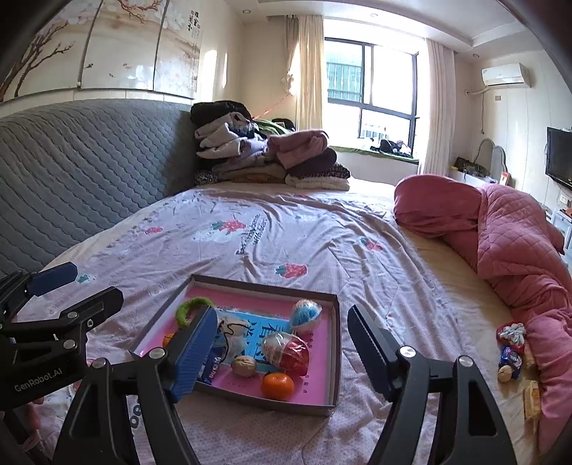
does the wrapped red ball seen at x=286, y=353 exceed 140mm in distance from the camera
Yes

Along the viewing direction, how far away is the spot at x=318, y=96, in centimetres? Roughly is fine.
About 211cm

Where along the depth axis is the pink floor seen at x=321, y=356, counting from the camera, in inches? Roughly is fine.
About 12in

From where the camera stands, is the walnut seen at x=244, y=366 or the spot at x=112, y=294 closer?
The spot at x=112, y=294

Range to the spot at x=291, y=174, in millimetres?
About 1238mm

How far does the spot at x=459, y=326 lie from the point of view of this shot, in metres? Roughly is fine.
About 0.33m

